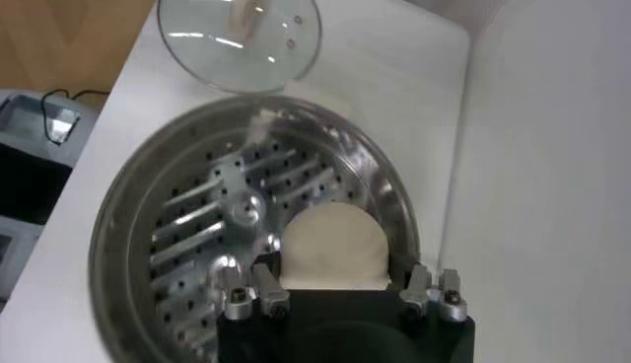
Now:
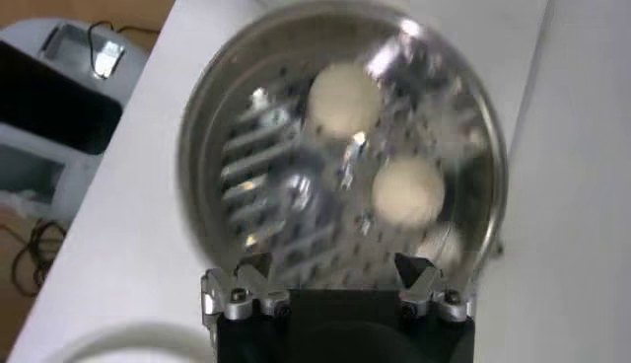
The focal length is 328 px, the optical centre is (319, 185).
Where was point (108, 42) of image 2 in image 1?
[63, 110]
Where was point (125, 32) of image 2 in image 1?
[82, 97]
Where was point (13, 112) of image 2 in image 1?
out of view
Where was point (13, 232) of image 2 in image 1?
out of view
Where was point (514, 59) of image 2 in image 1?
[441, 115]
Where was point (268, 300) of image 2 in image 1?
on the gripper
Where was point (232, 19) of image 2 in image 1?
[172, 97]
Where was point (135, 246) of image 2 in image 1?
[72, 332]
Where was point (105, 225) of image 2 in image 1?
[39, 314]
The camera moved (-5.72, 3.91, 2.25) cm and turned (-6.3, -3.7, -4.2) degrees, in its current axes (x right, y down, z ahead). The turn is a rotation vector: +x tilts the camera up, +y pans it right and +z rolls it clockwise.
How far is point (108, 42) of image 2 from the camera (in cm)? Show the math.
Match in image 1: (63, 110)
Lens distortion: small
With the camera's turn undone = (63, 110) rotated by (6.3, 3.7, 4.2) degrees = (95, 58)
Shift in y = 58 − 42 = 16 px
Pixels from centre = 58 − 185 = -127 px
Depth = (focal length × move down − pixels from centre × move ahead) / shift = (328 × 3.91 − (-127) × 2.25) / 16 = (1282.48 − (-285.75)) / 16 = 1568.23 / 16 = 98.0 cm
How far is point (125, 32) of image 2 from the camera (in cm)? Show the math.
Match in image 1: (82, 97)
Lens distortion: small
With the camera's turn undone = (82, 97) rotated by (6.3, 3.7, 4.2) degrees = (113, 45)
Shift in y = 45 − 32 = 13 px
Pixels from centre = 45 − 185 = -140 px
Depth = (focal length × move down − pixels from centre × move ahead) / shift = (328 × 3.91 − (-140) × 2.25) / 13 = (1282.48 − (-315)) / 13 = 1597.48 / 13 = 122.9 cm
